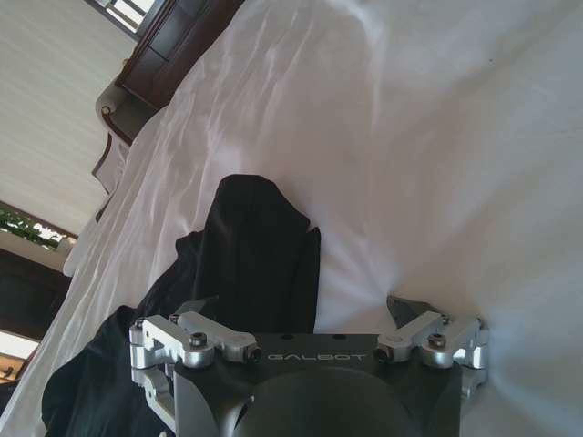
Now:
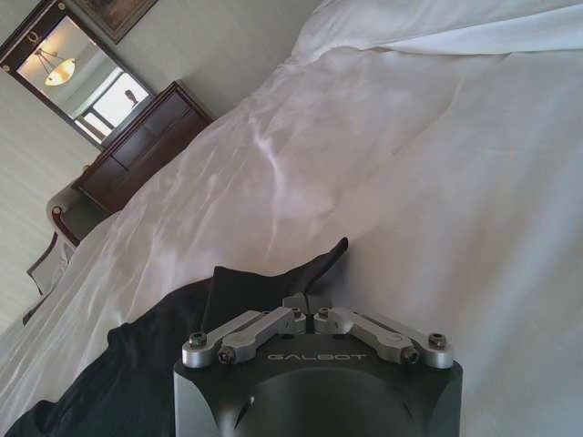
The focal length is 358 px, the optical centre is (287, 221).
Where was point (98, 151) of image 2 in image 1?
[135, 42]
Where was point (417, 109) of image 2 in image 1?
out of view
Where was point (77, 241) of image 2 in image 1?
[130, 141]
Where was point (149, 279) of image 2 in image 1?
[212, 180]
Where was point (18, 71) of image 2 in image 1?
out of view
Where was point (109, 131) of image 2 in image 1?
[141, 18]
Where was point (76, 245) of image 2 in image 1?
[129, 145]
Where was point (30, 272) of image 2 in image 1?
[94, 173]
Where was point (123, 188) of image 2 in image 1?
[166, 82]
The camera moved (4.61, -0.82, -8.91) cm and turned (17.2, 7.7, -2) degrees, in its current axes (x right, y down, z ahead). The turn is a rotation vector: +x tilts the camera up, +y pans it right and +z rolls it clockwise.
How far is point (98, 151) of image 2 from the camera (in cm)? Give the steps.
Same point in image 1: (135, 42)
Lens distortion: small
With the camera's turn undone = (135, 42) rotated by (-17.2, -7.7, 2) degrees = (98, 149)
Parallax in y = 149 - 151 = -2 px, too small to triangulate
Depth: about 311.0 cm
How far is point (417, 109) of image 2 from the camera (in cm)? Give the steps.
Same point in image 1: out of view, so can't triangulate
Depth: about 32.0 cm
